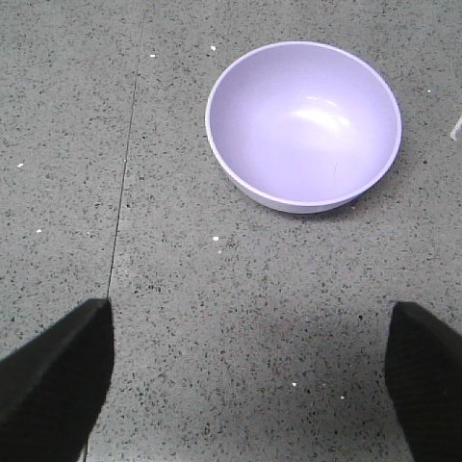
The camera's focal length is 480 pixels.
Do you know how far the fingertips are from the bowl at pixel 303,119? 277 millimeters
